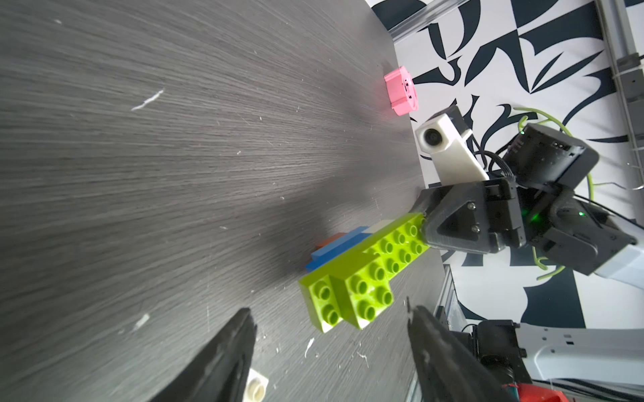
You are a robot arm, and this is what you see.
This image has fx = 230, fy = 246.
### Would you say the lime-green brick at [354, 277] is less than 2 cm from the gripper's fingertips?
No

